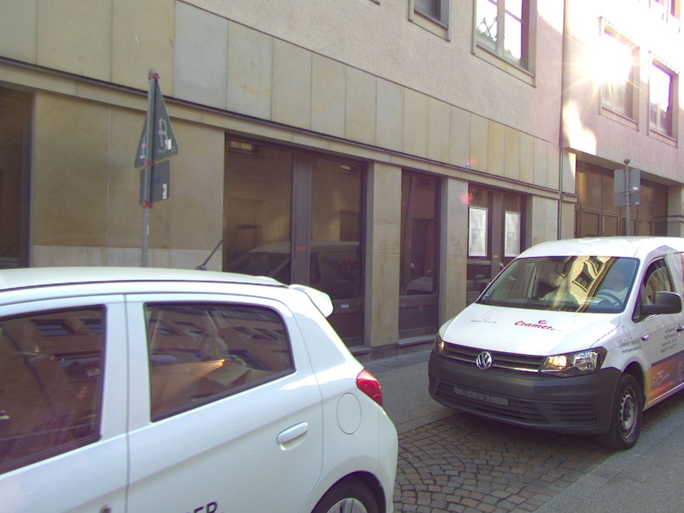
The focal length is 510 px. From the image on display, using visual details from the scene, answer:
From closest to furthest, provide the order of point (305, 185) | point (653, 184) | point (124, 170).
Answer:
1. point (124, 170)
2. point (305, 185)
3. point (653, 184)

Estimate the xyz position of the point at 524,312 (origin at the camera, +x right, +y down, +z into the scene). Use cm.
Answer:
(167, 49, 472)

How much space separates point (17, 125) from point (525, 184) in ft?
28.4

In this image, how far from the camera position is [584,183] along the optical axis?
42.7 feet

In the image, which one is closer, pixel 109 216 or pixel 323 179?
pixel 109 216

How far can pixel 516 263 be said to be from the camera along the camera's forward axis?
5914 millimetres

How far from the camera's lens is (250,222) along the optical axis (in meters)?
5.92

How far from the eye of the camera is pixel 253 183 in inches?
234

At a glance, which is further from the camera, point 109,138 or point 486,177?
point 486,177

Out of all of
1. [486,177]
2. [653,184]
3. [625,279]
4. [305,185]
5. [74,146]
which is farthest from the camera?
[653,184]

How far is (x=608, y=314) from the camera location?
14.4ft

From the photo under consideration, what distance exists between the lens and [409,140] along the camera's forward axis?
7.71 metres

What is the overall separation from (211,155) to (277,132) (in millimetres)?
935

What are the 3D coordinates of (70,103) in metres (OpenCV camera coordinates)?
(-2.42, -1.30, 4.49)

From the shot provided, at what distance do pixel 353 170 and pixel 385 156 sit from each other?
0.53 meters

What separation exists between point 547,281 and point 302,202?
10.9 ft

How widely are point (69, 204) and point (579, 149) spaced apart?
11127 mm

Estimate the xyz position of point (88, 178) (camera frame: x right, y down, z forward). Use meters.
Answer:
(-2.30, -0.68, 4.59)

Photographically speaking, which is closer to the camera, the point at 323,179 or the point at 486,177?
the point at 323,179

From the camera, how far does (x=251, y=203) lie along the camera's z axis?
19.2 feet

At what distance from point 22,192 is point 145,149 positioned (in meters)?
1.06

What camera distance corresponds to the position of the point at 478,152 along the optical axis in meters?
9.02

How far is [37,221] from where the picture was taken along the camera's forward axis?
4.30 metres
